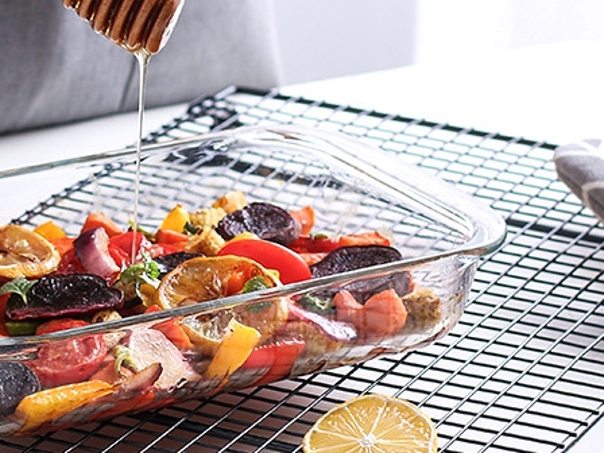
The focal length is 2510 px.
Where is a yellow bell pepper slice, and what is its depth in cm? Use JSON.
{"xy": [59, 401], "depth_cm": 104.0}
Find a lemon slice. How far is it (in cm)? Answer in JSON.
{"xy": [370, 449], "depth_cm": 102.3}
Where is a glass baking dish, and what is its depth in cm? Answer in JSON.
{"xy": [166, 325], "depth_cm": 105.5}
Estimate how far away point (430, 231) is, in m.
1.21
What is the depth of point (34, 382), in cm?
103.9
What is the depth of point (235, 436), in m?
1.09
